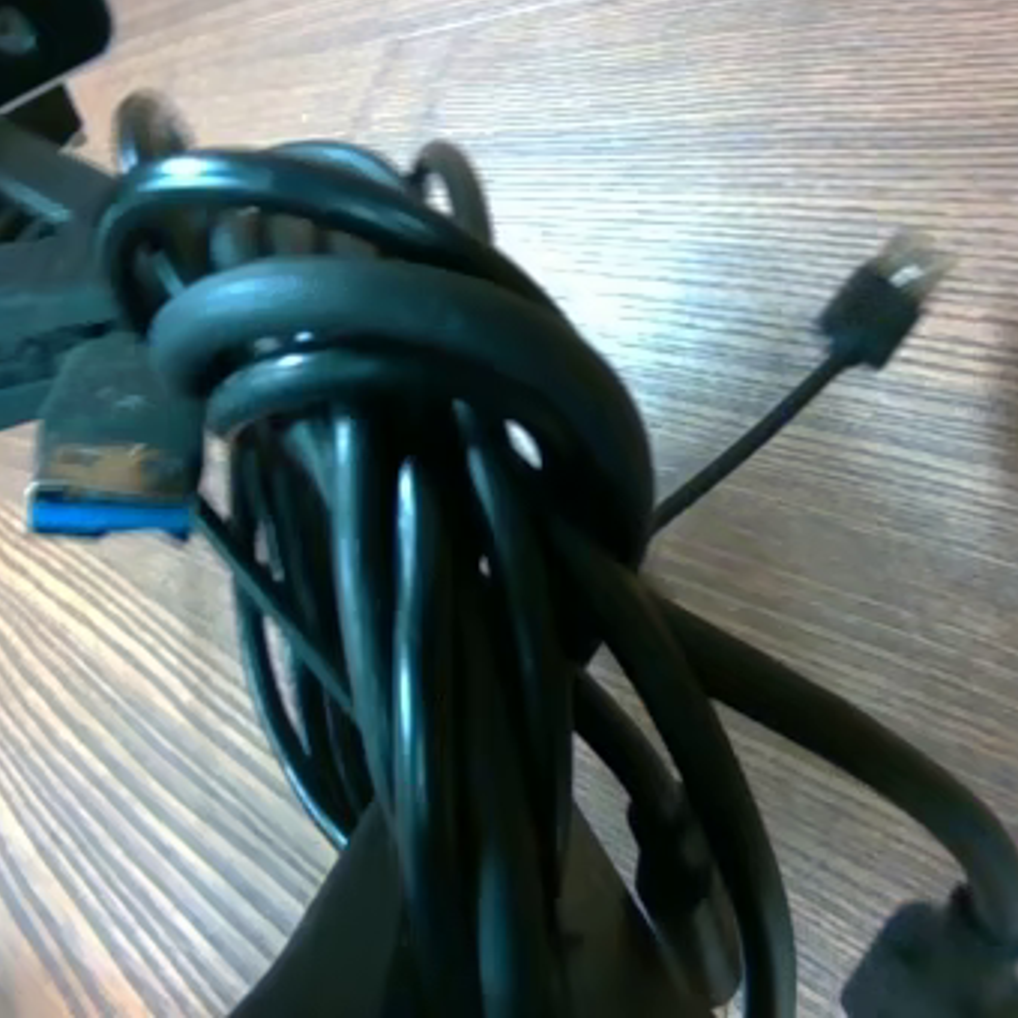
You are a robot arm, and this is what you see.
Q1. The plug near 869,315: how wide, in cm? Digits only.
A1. 1.6

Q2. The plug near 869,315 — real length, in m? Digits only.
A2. 0.031

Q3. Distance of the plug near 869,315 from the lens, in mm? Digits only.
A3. 201

